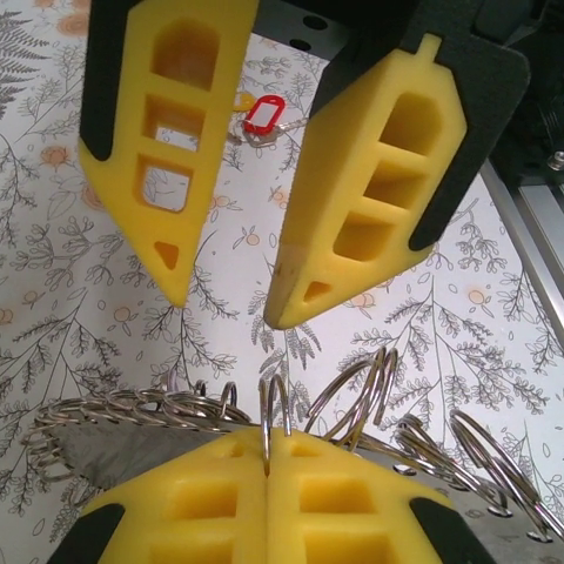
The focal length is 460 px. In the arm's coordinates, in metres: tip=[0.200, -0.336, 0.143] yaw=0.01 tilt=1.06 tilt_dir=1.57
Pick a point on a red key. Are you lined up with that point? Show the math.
Red key: pixel (260, 122)
Going straight down, the gripper lands at: (266, 528)
Offset right in the picture ≈ 0.002 m
Offset up in the picture ≈ 0.270 m
Picture right, in the arm's axes = (cos(yaw), sin(yaw)) = (cos(0.01), sin(0.01)) = (1.000, 0.010)
Picture up, in the arm's axes = (-sin(yaw), cos(yaw)) = (-0.010, 1.000)
Move = offset right × picture right + offset up × picture up = 0.002 × (1.000, 0.010) + 0.270 × (-0.010, 1.000) = (-0.001, 0.270) m
New position = tip + move = (0.200, -0.336) + (-0.001, 0.270) = (0.199, -0.066) m
Distance to move = √((-0.001)² + 0.270²) = 0.270 m
Lined up (within 0.02 m)? 0.270 ≥ 0.02, so no
